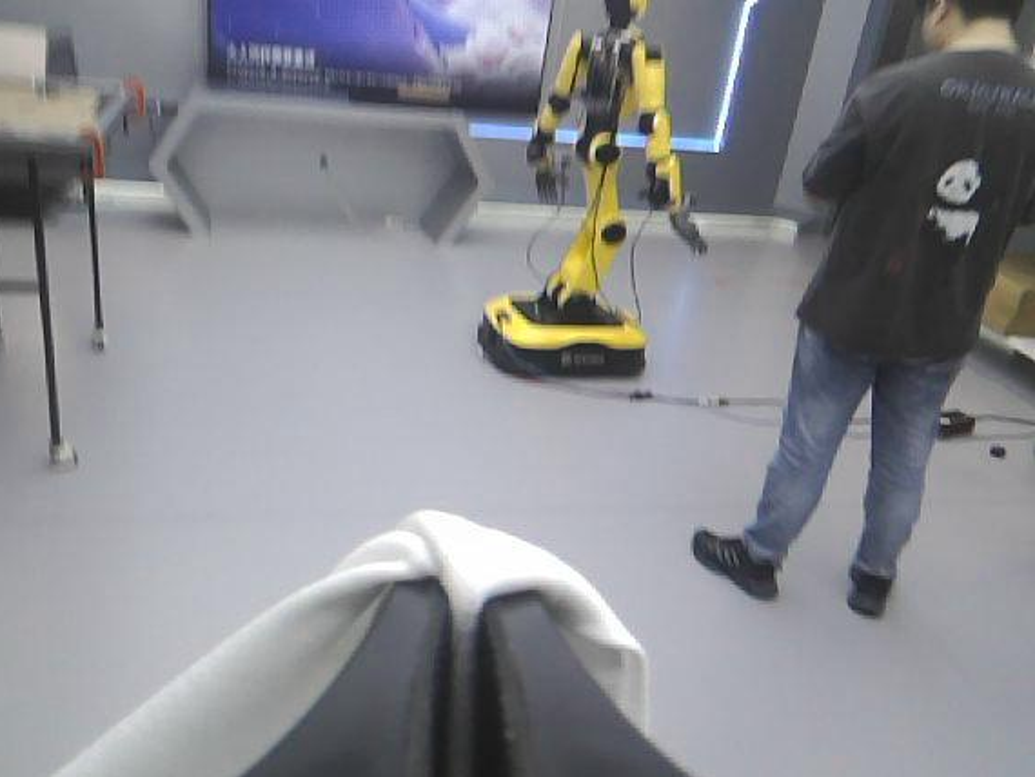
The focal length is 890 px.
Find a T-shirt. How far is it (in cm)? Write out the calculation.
Position in the image: (923, 164)
Endpoints: (913, 358), (925, 58)
Apparent span = sqrt((925 - 913)^2 + (358 - 58)^2) = 300 px
True span: about 61.3 cm
Distance = focal length * true span / apparent span = 890 * 61.3 / 300 = 181.9 cm
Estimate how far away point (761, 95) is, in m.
5.369
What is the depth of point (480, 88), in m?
4.765
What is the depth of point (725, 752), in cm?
188.4
